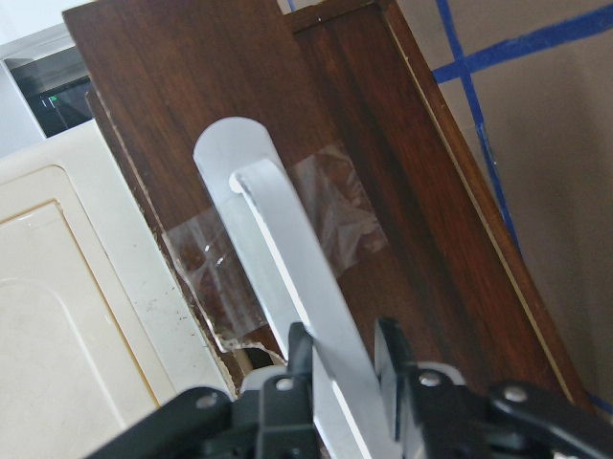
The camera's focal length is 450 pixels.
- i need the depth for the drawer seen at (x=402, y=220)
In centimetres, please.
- 29.0 cm
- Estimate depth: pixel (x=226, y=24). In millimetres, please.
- 176 mm
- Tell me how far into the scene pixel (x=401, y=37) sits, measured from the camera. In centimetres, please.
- 29.8 cm
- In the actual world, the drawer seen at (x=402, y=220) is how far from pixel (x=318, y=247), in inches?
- 6.2 in
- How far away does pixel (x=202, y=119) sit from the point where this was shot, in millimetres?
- 171 mm
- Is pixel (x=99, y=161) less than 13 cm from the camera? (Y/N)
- N
